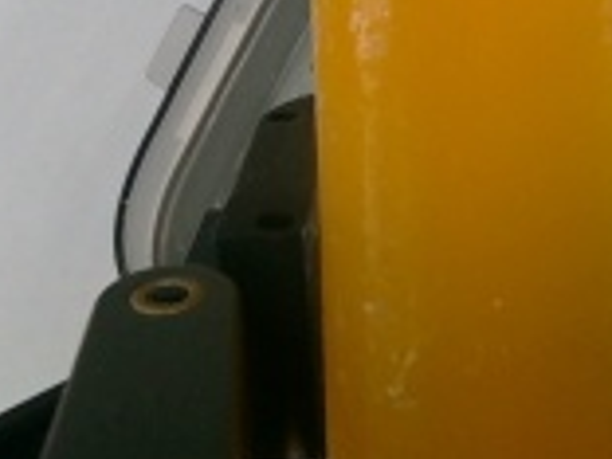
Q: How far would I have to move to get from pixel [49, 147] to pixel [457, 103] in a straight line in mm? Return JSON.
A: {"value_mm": 226}
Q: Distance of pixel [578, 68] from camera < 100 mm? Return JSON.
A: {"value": true}
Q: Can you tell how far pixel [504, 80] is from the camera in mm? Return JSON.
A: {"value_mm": 75}
